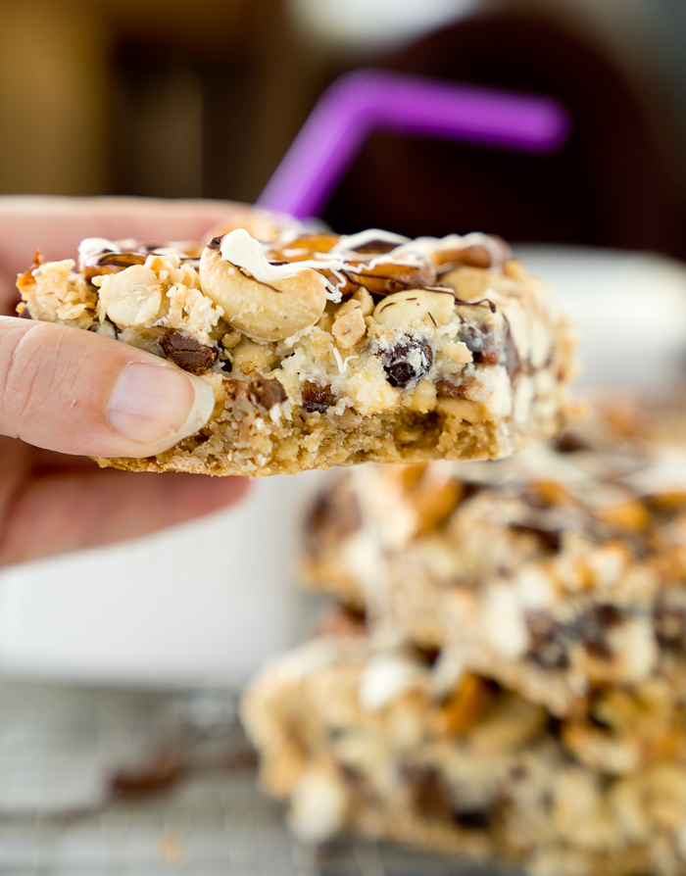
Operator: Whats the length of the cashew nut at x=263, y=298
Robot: 0.021 m
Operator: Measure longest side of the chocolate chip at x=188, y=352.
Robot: 0.010 m
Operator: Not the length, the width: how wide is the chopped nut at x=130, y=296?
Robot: 0.010 m
